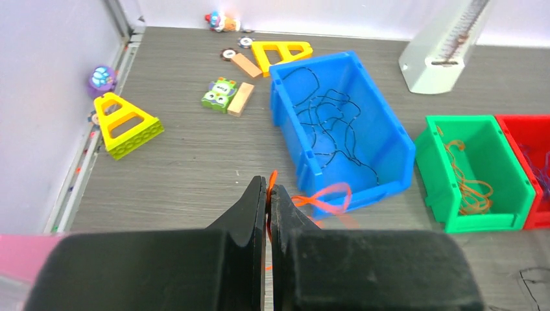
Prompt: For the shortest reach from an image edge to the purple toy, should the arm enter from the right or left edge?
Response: left

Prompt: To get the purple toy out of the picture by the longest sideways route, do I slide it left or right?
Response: right

